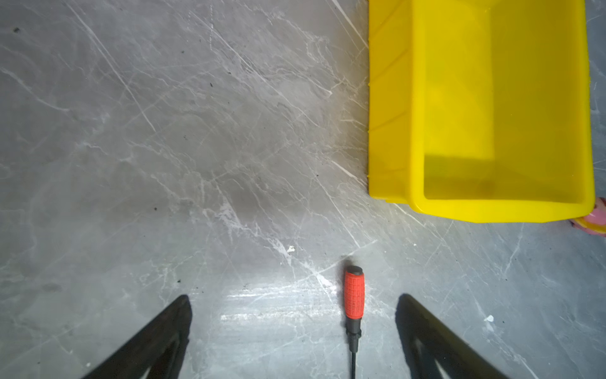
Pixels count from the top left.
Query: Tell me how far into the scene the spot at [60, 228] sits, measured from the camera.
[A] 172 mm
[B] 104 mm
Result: A
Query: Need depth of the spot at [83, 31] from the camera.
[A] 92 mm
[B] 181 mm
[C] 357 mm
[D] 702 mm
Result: B
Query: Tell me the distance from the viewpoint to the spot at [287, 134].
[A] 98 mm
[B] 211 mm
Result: B
